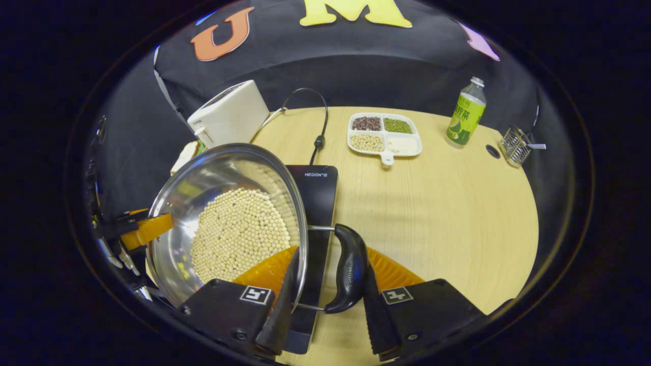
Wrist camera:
The picture puts the point at column 399, row 277 at a depth of 83 mm.
Ranking the point at column 354, row 101 and the flat black induction cooktop at column 318, row 193 by depth, the farther comes out as the point at column 354, row 101.
The camera sees the point at column 368, row 156 at a depth of 313 mm.
The camera is separated from the point at column 287, row 277 by 90 mm.
Of the point at column 329, row 178 and the point at column 438, row 127, the camera is farther from the point at column 438, row 127.
The depth of the point at column 315, row 204 is 212 mm.
